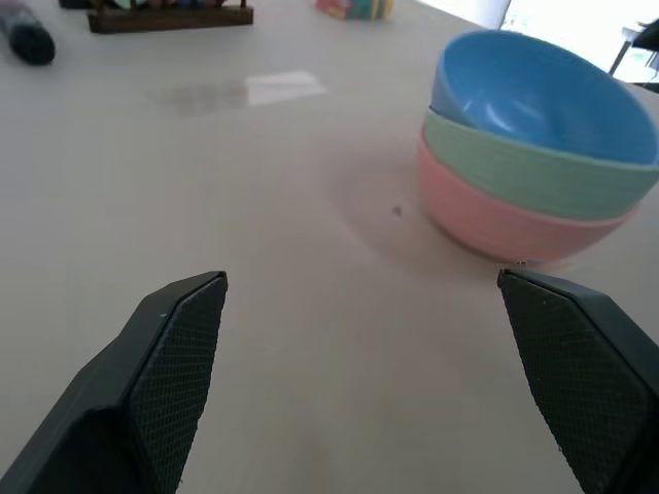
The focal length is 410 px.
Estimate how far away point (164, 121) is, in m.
0.347
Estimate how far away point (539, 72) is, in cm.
28.3
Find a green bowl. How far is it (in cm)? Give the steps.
Location: (536, 179)
Opposite edges: (527, 209), (542, 148)
Apparent size = sqrt((542 - 527)^2 + (209 - 148)^2) = 63 px
Physical size: about 3.1 cm
Distance = focal length * physical size / apparent size = 410 * 3.1 / 63 = 20.2 cm
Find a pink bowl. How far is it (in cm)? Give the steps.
Location: (511, 234)
Opposite edges: (421, 185), (596, 241)
Apparent size = sqrt((596 - 421)^2 + (241 - 185)^2) = 184 px
Physical size: about 10.2 cm
Distance = focal length * physical size / apparent size = 410 * 10.2 / 184 = 22.7 cm
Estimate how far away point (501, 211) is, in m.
0.216
